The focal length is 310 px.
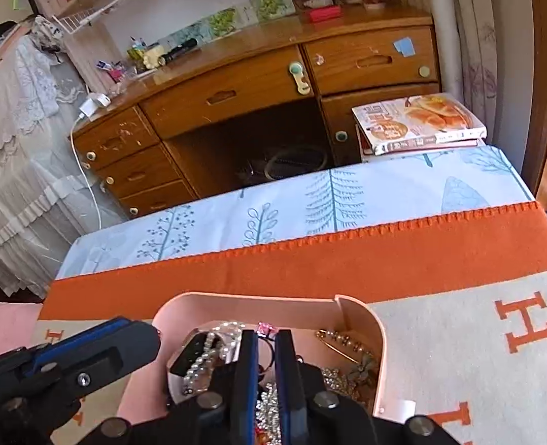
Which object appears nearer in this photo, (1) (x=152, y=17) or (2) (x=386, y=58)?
(2) (x=386, y=58)

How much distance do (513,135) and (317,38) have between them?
540 mm

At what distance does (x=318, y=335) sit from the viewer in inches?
8.63

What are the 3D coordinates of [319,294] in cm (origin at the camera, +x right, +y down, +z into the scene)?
(3.8, 5.8, 24.8)

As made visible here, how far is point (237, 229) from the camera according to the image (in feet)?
1.115

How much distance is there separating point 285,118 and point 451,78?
0.562 meters

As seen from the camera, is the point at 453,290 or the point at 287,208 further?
the point at 287,208

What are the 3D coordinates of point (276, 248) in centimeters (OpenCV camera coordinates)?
(0.3, 2.5, 29.7)

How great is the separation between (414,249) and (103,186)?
1152mm

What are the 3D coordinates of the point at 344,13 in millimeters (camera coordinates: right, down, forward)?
(210, -622, 748)

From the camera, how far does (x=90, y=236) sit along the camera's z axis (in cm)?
46.3

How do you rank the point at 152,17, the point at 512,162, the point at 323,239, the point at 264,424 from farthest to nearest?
1. the point at 152,17
2. the point at 512,162
3. the point at 323,239
4. the point at 264,424

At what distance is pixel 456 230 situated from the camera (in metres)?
0.241

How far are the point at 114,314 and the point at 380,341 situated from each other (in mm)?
289

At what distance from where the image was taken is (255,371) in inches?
3.44

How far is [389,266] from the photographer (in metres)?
0.243

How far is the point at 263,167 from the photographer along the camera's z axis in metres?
1.200

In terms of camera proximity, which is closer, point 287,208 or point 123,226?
point 287,208

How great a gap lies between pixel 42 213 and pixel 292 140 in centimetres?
107.9

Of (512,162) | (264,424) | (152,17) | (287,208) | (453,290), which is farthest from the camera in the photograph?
(152,17)

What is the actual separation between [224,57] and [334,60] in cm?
27.8

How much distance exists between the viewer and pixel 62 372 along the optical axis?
0.078 metres

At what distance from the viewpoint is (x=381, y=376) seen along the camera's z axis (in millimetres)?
142
